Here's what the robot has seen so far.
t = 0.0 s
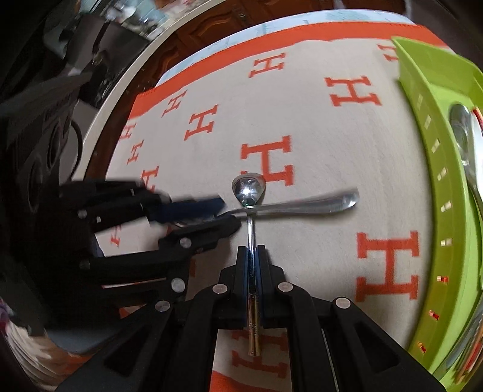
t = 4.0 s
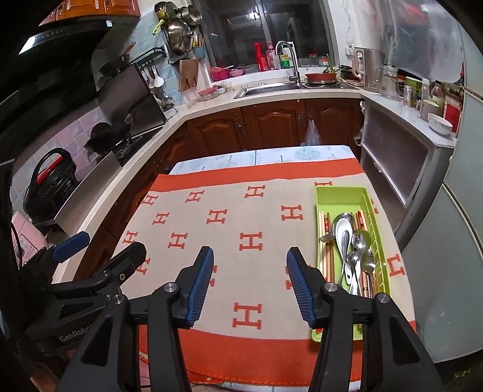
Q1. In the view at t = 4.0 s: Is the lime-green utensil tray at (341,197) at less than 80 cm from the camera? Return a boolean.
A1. True

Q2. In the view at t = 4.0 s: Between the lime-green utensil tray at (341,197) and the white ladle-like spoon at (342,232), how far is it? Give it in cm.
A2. My estimate is 9.6 cm.

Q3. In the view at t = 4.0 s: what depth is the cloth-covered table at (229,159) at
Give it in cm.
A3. Depth: 63.5 cm.

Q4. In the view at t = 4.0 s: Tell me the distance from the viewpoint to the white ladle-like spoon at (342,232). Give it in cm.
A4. 31.2 cm or so.

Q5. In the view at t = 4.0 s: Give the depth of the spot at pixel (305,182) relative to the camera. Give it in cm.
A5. Roughly 46.2 cm.

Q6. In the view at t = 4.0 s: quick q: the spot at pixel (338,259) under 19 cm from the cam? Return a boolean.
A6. False

